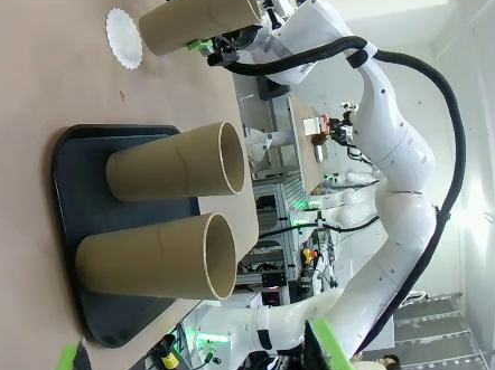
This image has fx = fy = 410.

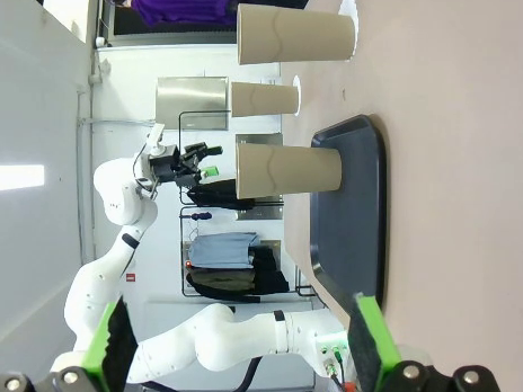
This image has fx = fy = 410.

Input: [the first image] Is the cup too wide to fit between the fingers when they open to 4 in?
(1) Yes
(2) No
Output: 2
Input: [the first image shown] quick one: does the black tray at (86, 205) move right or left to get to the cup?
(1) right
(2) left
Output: 1
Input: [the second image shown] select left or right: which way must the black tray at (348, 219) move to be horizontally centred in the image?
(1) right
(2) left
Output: 2
